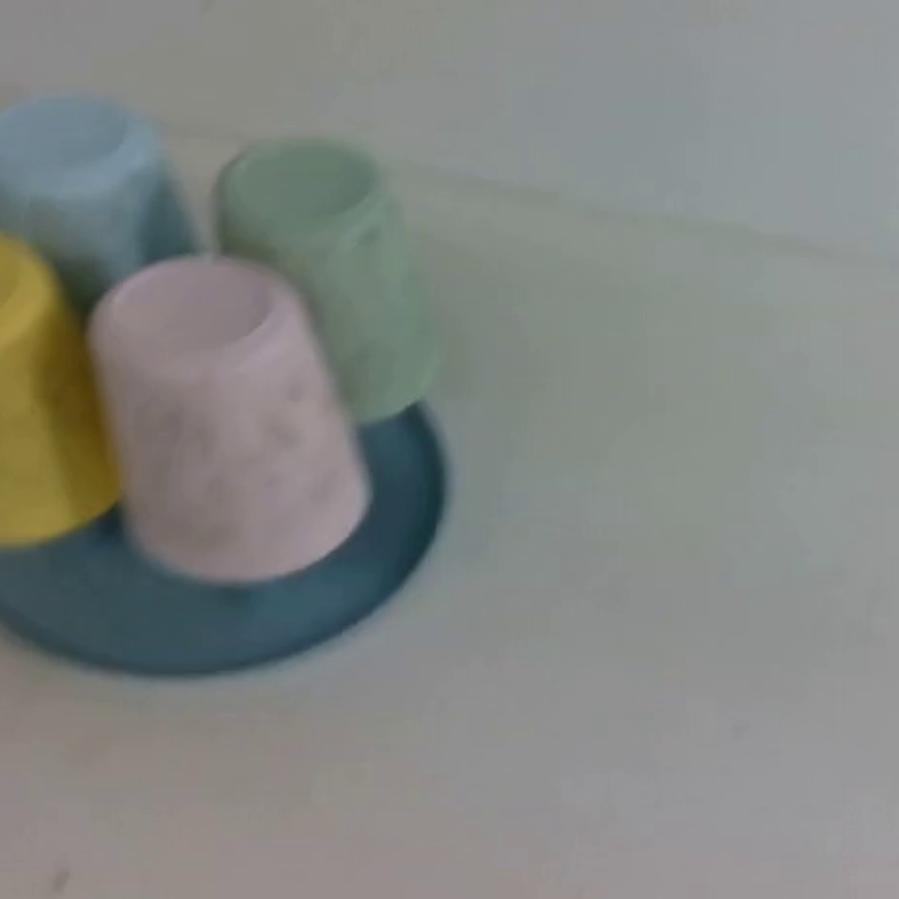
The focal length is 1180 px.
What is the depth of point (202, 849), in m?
0.378
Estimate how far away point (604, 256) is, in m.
0.594
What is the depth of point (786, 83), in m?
0.559
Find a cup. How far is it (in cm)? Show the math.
Position in the image: (243, 468)
Endpoints: (186, 258), (266, 577)
Apparent size = √((266 - 186)² + (577 - 258)²) = 329 px
Actual size ≈ 10.0 cm
Depth = focal length · actual size / apparent size = 1180 · 10.0 / 329 = 35.9 cm
